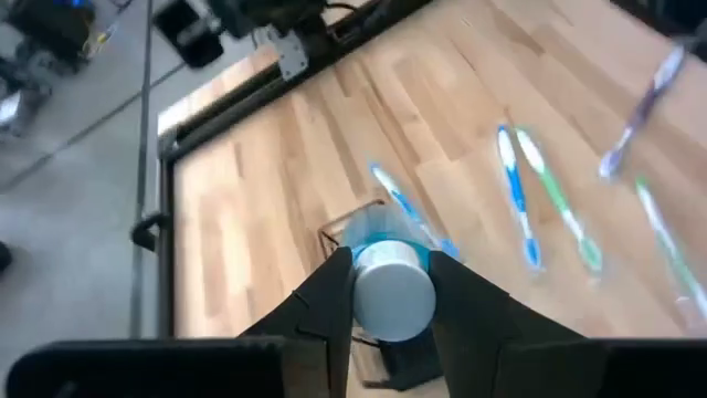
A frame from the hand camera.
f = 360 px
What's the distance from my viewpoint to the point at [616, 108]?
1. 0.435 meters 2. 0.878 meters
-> 1.
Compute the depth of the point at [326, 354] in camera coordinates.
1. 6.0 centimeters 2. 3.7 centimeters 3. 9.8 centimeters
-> 1.
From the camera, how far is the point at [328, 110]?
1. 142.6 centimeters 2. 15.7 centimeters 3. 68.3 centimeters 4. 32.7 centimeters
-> 3.
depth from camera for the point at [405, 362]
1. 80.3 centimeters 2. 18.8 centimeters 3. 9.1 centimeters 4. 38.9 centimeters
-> 4.
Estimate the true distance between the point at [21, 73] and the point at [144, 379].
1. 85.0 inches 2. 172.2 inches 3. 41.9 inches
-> 2.
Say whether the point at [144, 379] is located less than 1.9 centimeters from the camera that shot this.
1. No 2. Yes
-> 1.
